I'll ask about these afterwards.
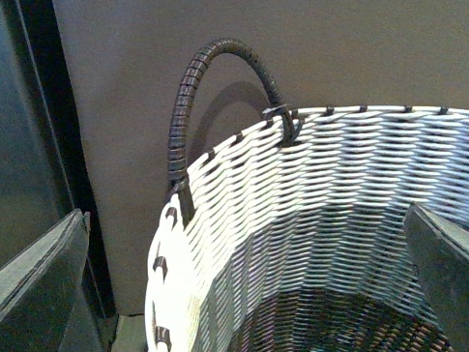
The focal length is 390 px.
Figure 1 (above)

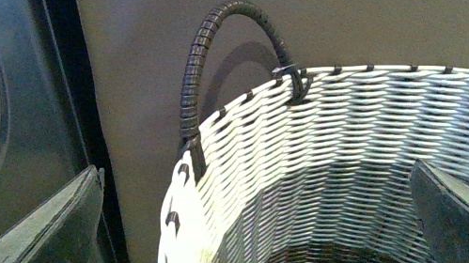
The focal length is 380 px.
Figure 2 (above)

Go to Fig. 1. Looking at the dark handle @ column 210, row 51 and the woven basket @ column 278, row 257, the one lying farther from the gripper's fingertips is the woven basket.
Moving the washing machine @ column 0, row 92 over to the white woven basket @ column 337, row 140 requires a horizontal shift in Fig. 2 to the right.
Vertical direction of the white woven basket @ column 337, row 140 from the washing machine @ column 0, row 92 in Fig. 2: down
